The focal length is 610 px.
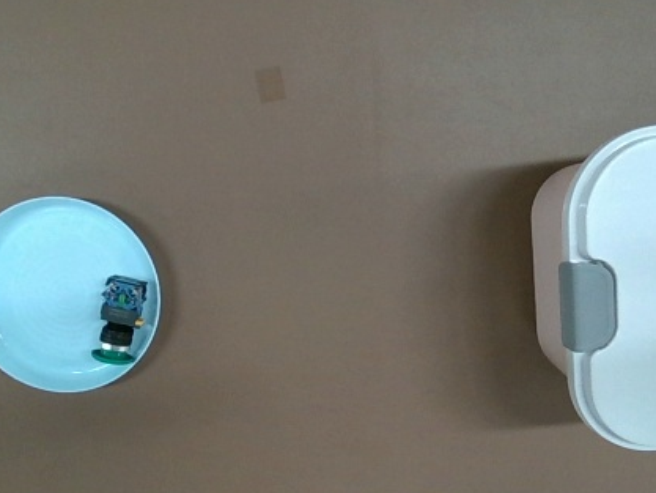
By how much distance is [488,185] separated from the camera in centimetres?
58.1

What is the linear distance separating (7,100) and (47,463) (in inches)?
13.89

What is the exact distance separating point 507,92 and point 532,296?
0.192 metres

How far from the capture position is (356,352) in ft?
1.931

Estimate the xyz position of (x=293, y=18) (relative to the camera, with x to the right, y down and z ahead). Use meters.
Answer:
(-0.032, -0.202, 0.554)

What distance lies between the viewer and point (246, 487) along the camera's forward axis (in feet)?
1.954

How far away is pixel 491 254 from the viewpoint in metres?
0.588

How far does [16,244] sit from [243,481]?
318 mm

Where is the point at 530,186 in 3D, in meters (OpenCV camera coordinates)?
(0.188, -0.055, 0.584)

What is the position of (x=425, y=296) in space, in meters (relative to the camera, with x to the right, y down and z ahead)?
(0.092, 0.049, 0.588)

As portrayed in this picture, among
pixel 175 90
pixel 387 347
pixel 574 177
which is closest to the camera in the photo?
pixel 574 177

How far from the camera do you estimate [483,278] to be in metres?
0.590

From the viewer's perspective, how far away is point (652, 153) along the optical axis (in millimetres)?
430

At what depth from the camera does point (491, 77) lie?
0.571 metres

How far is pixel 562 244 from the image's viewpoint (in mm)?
449

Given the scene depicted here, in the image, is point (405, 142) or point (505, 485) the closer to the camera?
point (405, 142)

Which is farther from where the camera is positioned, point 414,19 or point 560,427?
point 560,427

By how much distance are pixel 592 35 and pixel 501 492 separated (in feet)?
1.456

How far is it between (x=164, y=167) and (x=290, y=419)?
270 mm

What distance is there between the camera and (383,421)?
0.598 meters

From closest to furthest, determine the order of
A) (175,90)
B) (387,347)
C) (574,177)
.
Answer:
(574,177) → (175,90) → (387,347)

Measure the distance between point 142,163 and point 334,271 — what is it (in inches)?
8.06
